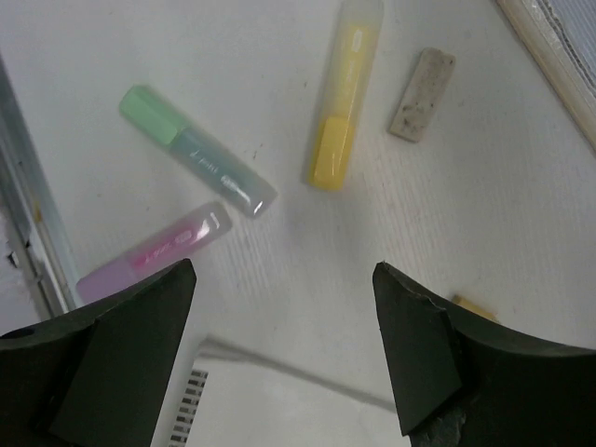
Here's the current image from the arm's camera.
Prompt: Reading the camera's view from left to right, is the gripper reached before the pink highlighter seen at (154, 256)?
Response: No

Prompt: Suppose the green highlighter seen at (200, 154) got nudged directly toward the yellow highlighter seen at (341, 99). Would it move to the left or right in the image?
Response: Right

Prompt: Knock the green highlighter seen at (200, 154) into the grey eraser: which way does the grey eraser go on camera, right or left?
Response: Right

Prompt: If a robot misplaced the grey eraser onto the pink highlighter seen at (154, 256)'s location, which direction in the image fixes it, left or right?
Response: Right

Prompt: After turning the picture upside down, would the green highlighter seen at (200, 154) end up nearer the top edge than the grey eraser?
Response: Yes

